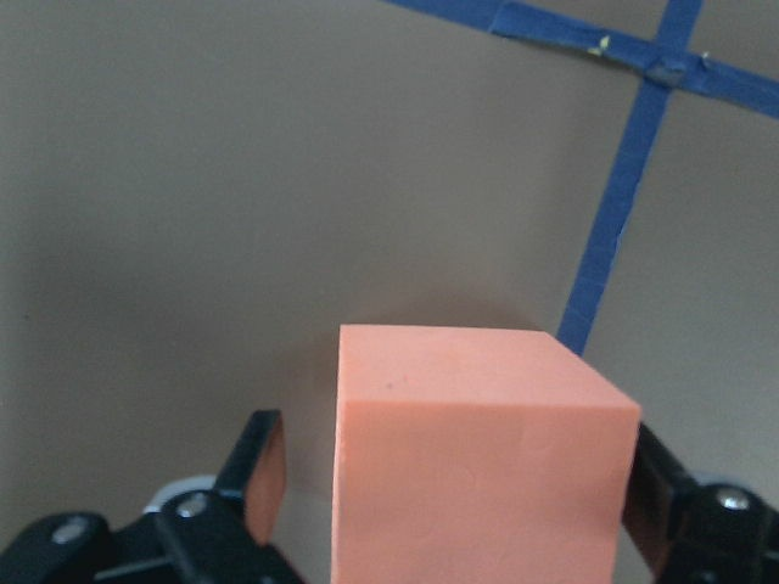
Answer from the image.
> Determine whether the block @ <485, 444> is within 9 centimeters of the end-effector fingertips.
Yes
